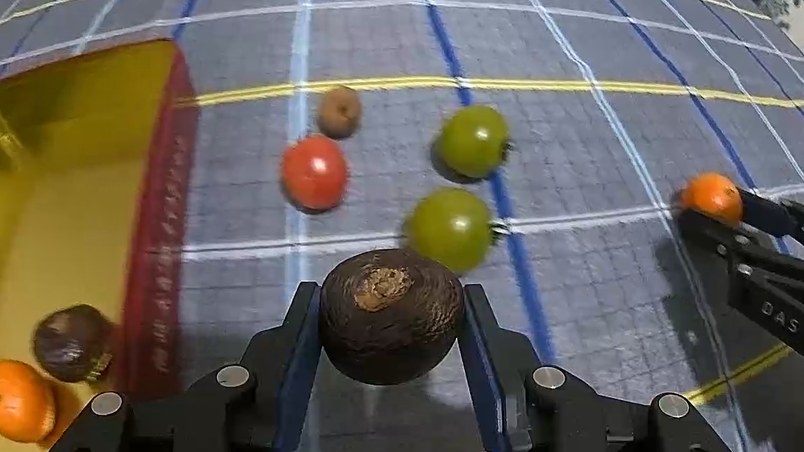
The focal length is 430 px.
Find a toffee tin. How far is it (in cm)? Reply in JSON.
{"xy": [163, 213], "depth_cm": 16.9}
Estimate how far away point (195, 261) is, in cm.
18.7
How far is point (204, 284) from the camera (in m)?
0.181
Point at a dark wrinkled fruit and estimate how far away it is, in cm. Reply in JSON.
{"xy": [68, 343], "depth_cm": 12.8}
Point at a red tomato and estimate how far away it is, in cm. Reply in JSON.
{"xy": [315, 172], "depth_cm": 19.1}
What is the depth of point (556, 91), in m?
0.274
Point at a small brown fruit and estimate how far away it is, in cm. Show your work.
Pixel: (340, 111)
Edge pixels: (316, 110), (362, 115)
Apparent size = √((362 - 316)² + (115 - 110)²) = 46 px
Physical size ≈ 2.5 cm
Depth = focal length · physical size / apparent size = 430 · 2.5 / 46 = 23.4 cm
